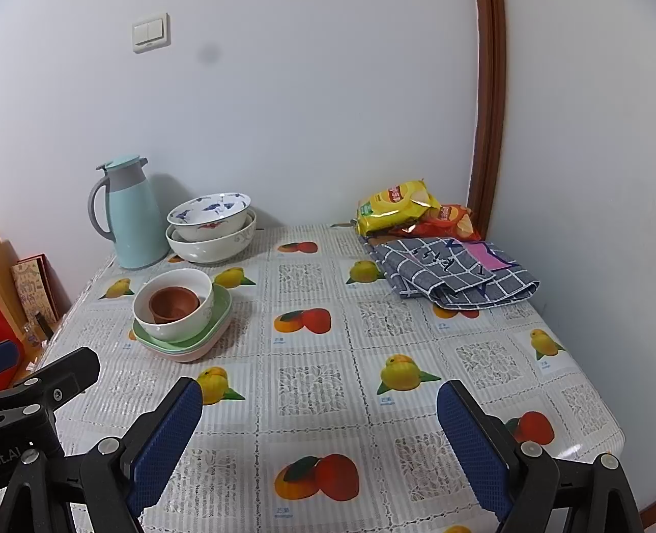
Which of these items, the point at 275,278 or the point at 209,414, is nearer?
the point at 209,414

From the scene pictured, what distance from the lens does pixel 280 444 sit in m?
0.285

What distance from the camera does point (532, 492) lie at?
49 millimetres

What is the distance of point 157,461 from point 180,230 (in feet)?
1.839

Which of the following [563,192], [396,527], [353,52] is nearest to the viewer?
[396,527]

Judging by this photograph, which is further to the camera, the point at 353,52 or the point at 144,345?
the point at 353,52

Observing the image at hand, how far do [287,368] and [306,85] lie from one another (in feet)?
1.918

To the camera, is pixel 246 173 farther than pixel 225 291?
Yes

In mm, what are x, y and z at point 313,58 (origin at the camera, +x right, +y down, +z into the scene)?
(-29, -464, 586)

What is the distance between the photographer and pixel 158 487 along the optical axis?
0.211ft

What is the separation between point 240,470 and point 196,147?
0.647 meters

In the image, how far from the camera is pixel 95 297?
1.651 ft

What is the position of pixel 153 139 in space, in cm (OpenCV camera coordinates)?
(-39.7, -30.4, 60.3)

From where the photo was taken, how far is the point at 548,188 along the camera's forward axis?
541mm

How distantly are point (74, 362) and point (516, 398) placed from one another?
435 mm

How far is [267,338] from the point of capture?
0.426 meters

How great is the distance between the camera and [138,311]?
1.210 ft

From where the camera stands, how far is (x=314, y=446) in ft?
0.936

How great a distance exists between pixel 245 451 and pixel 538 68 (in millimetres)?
863

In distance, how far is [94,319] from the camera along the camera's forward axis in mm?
446

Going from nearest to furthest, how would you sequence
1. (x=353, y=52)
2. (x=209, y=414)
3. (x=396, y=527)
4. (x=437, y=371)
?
(x=396, y=527), (x=209, y=414), (x=437, y=371), (x=353, y=52)

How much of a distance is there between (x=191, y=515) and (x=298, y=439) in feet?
0.469

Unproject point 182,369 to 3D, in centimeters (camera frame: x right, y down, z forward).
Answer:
(-19.5, 13.5, 37.2)
